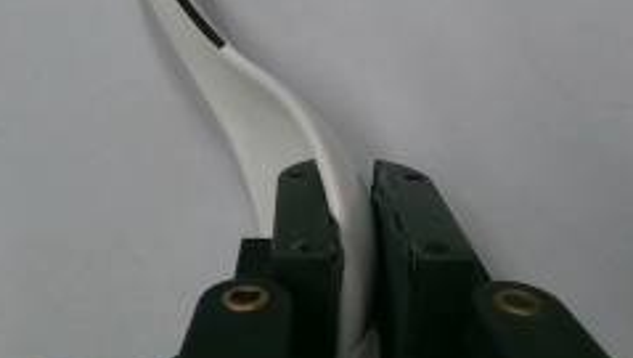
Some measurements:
(1) From where the camera stands, is the spot at pixel (x=478, y=208) or the spot at pixel (x=14, y=75) closer? Use a full sentence.
Solution: In the comparison between the spot at pixel (x=478, y=208) and the spot at pixel (x=14, y=75), the closer to the camera is the spot at pixel (x=478, y=208).
(2) Taking depth into account, what's the distance between the spot at pixel (x=25, y=287) and the spot at pixel (x=14, y=75)? [millimetres] Use a full sentence.
Solution: As the crow flies, the spot at pixel (x=25, y=287) to the spot at pixel (x=14, y=75) is 56 millimetres.
(3) Straight-line distance, the spot at pixel (x=213, y=197) to the spot at pixel (x=478, y=208)? [millimetres] Use a full sentence.
Solution: The straight-line distance between the spot at pixel (x=213, y=197) and the spot at pixel (x=478, y=208) is 55 millimetres.
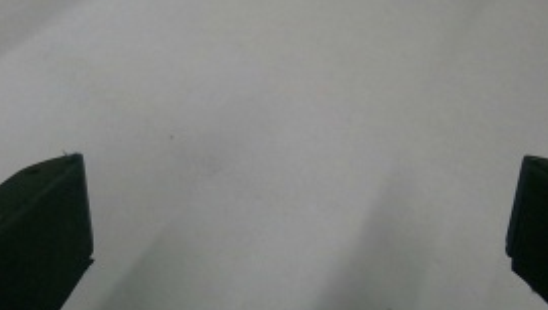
(4) From where the camera stands, is the spot at pixel (x=84, y=219) or the spot at pixel (x=417, y=49) closer? Use a full sentence.
Solution: In the comparison between the spot at pixel (x=84, y=219) and the spot at pixel (x=417, y=49), the closer to the camera is the spot at pixel (x=84, y=219).
(5) Taking depth into account, what's the distance between the spot at pixel (x=382, y=157) and the spot at pixel (x=443, y=308)? [millimetres] Use a full sentence.
Solution: As the crow flies, the spot at pixel (x=382, y=157) to the spot at pixel (x=443, y=308) is 51 millimetres.
(6) Straight-line distance, the spot at pixel (x=477, y=75) to the spot at pixel (x=366, y=23)? [millimetres] Use a full sentence.
Solution: The straight-line distance between the spot at pixel (x=477, y=75) and the spot at pixel (x=366, y=23) is 52 millimetres.
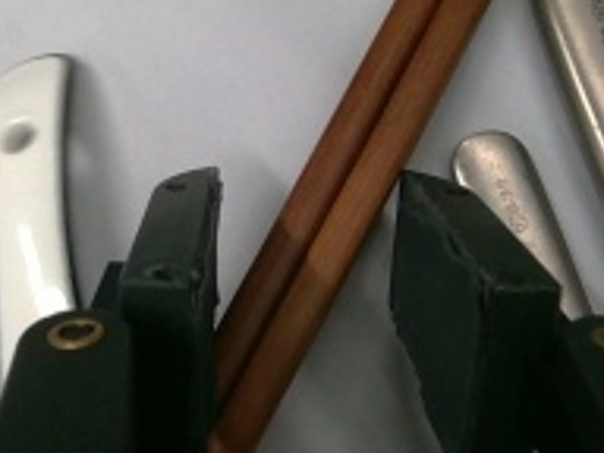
(7) Taking depth into account, what's the distance between the spot at pixel (x=495, y=184) and the spot at pixel (x=45, y=250)? [millimetres] Use a full sentence.
Solution: As the crow flies, the spot at pixel (x=495, y=184) to the spot at pixel (x=45, y=250) is 75 millimetres.
(8) Straight-line distance, the spot at pixel (x=237, y=130) to the spot at pixel (x=344, y=124)? [millimetres] Use a full sentence.
Solution: The straight-line distance between the spot at pixel (x=237, y=130) and the spot at pixel (x=344, y=124) is 24 millimetres.
